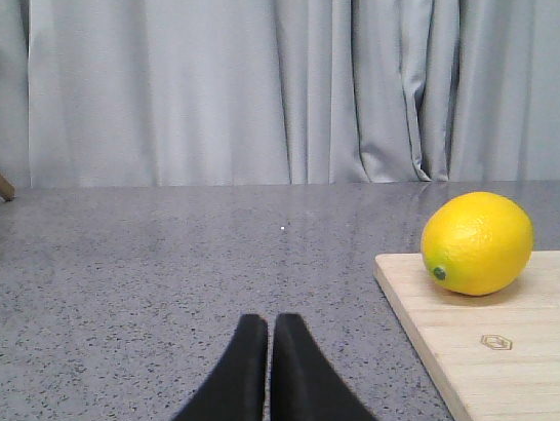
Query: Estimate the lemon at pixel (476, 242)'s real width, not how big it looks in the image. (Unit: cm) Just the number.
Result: 7
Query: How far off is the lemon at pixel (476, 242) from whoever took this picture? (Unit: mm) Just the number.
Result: 325
